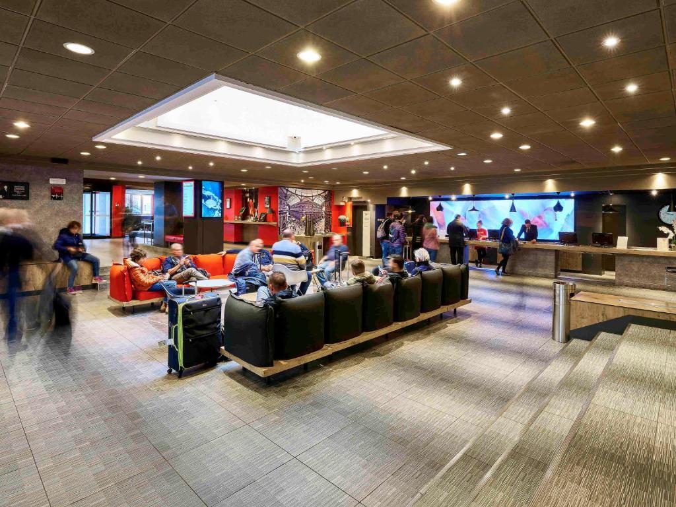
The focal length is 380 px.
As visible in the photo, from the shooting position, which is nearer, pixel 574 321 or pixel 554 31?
pixel 554 31

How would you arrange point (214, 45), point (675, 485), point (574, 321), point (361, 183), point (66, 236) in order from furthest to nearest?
point (361, 183) → point (66, 236) → point (574, 321) → point (214, 45) → point (675, 485)

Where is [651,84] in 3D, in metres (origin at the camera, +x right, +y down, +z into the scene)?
(3.30, -1.78, 4.02)

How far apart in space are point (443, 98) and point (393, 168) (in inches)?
261

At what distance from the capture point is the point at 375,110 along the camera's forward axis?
523 cm

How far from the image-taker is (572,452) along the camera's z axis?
2.21 m

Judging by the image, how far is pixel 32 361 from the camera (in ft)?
14.7

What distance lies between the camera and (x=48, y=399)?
3.59m

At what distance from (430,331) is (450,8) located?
14.7 ft

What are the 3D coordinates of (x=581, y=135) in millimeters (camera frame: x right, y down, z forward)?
(4096, -1990, 6398)

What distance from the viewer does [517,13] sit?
2682 millimetres

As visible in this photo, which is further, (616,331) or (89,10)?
(616,331)

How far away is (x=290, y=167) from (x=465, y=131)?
6230mm

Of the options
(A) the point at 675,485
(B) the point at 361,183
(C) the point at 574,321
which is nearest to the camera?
(A) the point at 675,485

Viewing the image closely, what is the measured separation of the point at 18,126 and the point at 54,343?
3.61 m

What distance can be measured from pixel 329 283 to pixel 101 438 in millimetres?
3493

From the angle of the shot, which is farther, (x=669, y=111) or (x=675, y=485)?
(x=669, y=111)

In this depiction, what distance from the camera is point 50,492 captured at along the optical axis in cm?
241

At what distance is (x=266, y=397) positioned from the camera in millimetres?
3684

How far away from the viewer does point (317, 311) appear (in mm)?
4137

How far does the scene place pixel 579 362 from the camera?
4051 mm

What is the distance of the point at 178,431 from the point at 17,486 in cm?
100

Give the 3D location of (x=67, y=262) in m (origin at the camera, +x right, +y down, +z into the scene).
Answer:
(-5.89, 0.19, 8.30)
